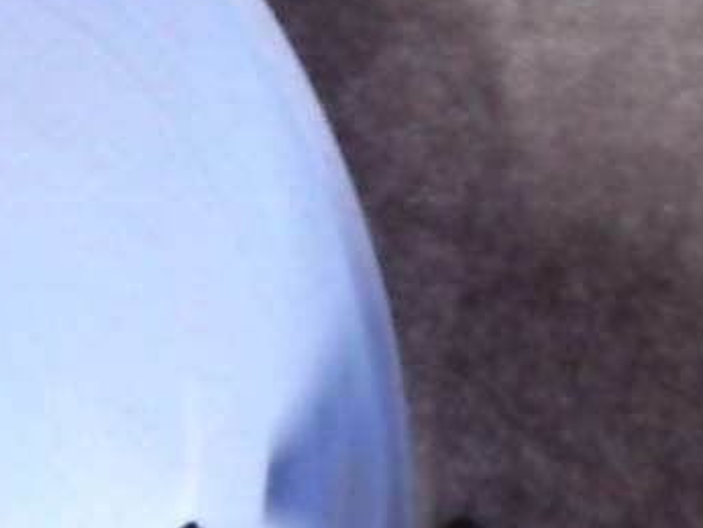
### Checking: how far is the point at (375, 33) from the point at (300, 251)? I need it in centimeters.
3.0 cm

### Does the point at (506, 478) fall at a range of less than 28 cm from the camera? Return a boolean.
true

### Would the point at (683, 494) be more than 7.1 cm from the camera in this shot? Return a boolean.
true

### From this vantage point, how far off is the point at (644, 133)? I need it in centimeters.
11.0 cm

### Straight-line distance, the point at (426, 221) to the point at (506, 478)? I need it in centimeters.
3.5 cm

### Could you estimate how far the point at (426, 221) is from the camera? I need it in centimeters.
12.1 cm

